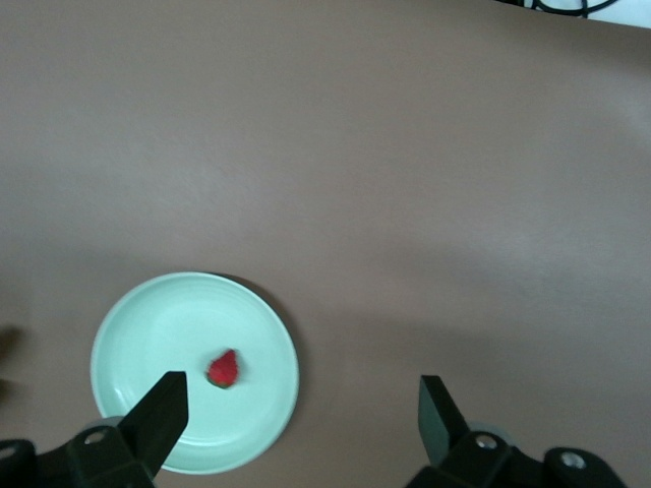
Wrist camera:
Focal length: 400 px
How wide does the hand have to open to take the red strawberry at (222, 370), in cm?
Approx. 3.1 centimetres
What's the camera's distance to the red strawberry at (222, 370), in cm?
Approx. 37.6 centimetres
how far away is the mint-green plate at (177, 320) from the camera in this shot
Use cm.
Approx. 39.6 centimetres
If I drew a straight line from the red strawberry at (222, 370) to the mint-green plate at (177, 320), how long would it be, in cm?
Approx. 7.0 centimetres
